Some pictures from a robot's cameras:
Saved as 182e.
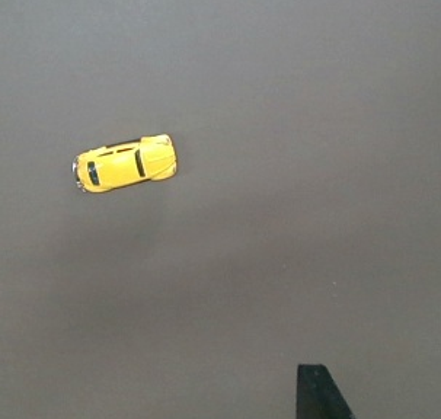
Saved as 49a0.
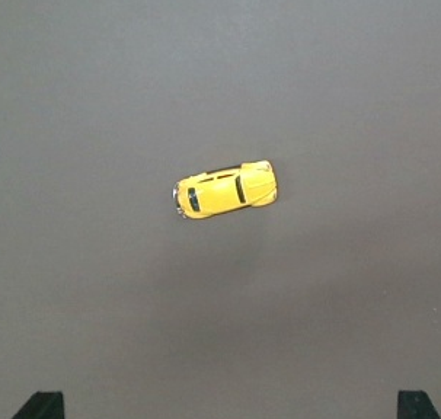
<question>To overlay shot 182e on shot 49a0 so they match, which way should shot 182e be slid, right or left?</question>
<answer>right</answer>
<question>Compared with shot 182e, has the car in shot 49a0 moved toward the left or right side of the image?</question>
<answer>right</answer>
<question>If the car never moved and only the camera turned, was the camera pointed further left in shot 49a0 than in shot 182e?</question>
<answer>yes</answer>
